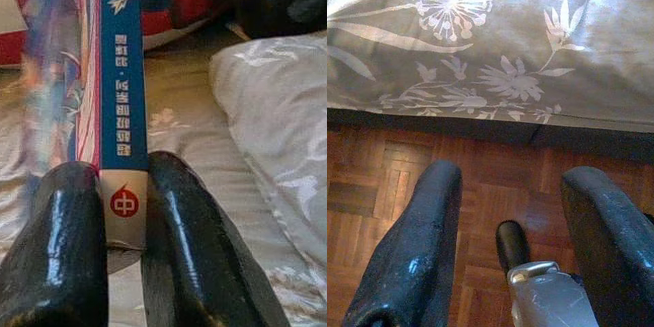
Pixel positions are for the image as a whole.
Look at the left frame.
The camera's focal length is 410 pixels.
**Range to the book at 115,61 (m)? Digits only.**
0.089

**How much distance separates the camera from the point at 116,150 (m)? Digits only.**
0.084

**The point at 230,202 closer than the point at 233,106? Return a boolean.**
true

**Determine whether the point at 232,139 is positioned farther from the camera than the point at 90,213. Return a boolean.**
true

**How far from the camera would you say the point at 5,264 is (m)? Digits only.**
0.064

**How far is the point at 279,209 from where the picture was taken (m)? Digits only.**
0.490

